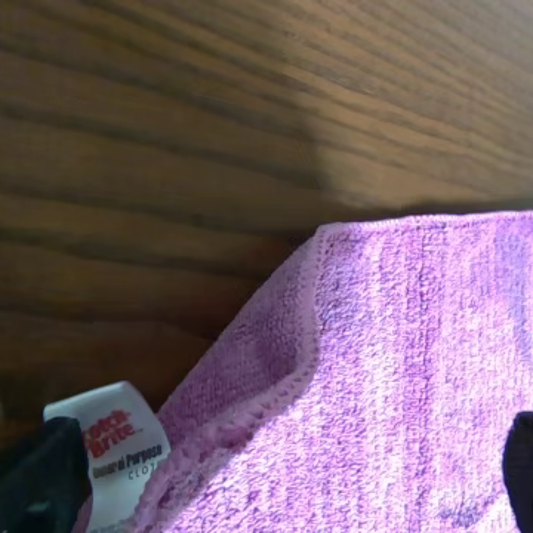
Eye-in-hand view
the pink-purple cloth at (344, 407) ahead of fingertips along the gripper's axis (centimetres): 5.1
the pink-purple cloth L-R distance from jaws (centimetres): right 1.9
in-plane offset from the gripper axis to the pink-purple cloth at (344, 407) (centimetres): right 1.9, then down 3.8
